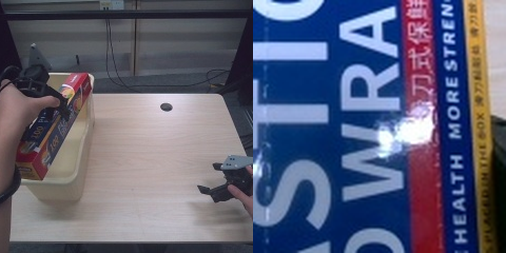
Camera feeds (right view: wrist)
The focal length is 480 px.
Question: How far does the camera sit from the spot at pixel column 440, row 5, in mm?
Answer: 94 millimeters

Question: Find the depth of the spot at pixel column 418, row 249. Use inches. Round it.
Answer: 3 inches

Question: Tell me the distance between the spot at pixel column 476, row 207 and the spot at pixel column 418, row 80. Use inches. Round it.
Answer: 1 inch

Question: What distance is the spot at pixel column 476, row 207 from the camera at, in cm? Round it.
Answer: 9 centimeters

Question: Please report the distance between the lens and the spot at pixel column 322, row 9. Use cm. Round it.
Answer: 9 centimeters

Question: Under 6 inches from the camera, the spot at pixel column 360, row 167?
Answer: yes

